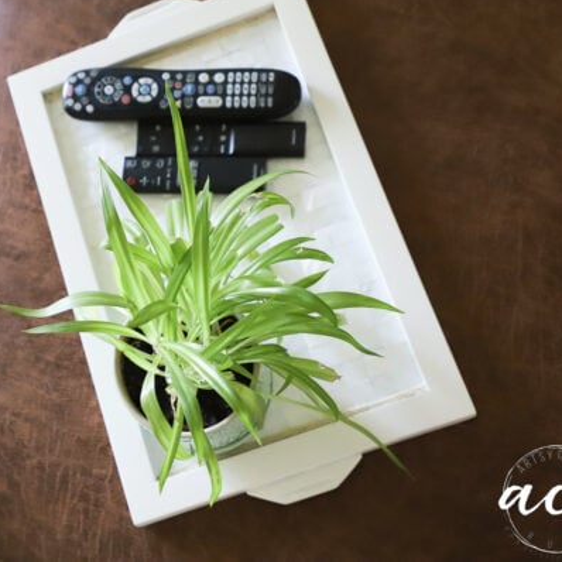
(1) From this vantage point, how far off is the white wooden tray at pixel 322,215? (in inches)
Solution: 47.9 inches
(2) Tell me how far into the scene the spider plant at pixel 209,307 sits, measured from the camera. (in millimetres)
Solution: 1032 millimetres
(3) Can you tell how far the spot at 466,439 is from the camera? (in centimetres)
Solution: 118.2 centimetres
